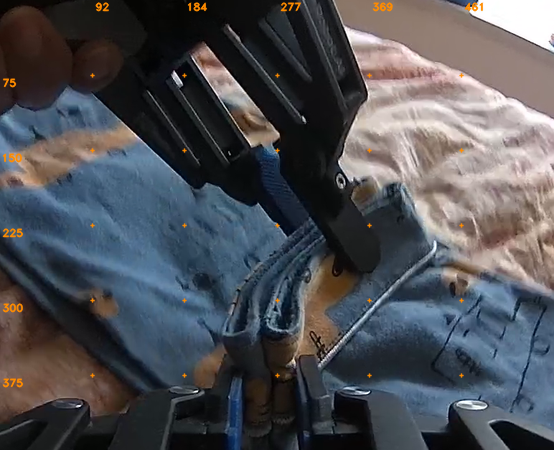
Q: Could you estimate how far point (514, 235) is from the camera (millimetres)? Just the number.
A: 343
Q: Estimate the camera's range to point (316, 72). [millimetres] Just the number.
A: 152
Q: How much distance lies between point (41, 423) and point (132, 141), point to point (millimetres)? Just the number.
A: 225
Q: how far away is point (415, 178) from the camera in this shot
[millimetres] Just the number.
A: 377
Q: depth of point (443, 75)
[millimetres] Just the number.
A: 556
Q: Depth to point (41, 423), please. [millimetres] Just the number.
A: 79
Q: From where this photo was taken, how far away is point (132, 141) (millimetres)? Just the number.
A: 286
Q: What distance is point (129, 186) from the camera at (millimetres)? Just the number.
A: 253
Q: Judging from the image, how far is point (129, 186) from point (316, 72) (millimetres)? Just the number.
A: 133
